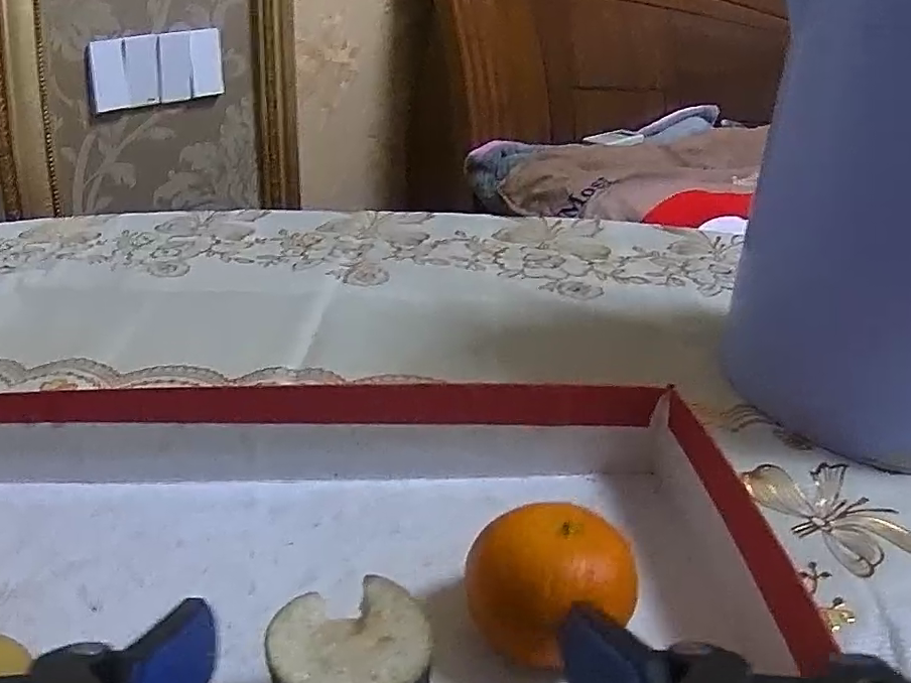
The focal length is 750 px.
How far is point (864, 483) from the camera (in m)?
0.251
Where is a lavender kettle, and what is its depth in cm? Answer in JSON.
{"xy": [894, 279], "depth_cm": 23.8}
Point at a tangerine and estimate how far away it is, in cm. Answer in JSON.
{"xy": [552, 556], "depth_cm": 17.0}
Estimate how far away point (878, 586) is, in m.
0.202
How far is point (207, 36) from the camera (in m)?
0.840
